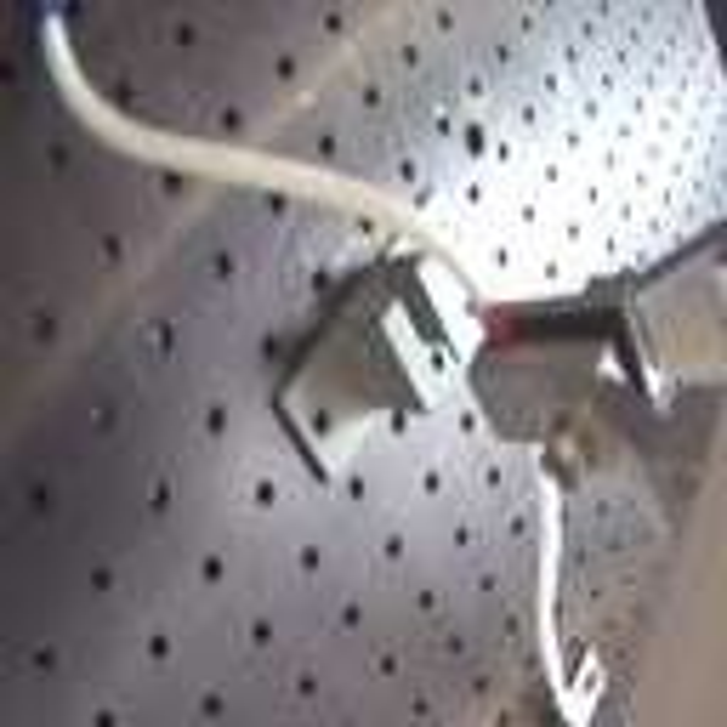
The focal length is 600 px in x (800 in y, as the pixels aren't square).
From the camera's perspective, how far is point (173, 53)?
163 millimetres

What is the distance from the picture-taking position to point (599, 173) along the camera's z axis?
291mm

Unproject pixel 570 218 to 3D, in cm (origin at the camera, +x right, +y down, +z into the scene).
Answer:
(9.8, -5.4, 27.5)

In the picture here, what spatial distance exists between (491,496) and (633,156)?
18.1cm

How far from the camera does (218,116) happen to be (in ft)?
0.565

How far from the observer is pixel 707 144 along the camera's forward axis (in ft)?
1.249

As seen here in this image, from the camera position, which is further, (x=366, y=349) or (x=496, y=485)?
(x=496, y=485)

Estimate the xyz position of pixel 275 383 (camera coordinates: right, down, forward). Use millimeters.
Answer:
(-29, 4, 186)

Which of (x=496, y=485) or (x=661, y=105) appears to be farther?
(x=661, y=105)

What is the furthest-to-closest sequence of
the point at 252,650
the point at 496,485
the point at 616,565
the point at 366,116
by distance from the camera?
the point at 616,565 > the point at 496,485 > the point at 366,116 > the point at 252,650

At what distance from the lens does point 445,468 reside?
22.9 centimetres

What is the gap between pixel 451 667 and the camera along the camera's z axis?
0.234 metres

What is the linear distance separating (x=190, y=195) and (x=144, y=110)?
0.077ft

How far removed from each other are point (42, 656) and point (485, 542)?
17.2 cm

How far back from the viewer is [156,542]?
16.4 cm

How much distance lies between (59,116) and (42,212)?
2.1 cm

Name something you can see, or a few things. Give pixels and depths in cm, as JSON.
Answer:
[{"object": "fixture", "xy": [372, 354], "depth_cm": 18.9}]

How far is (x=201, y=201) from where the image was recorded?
170 mm
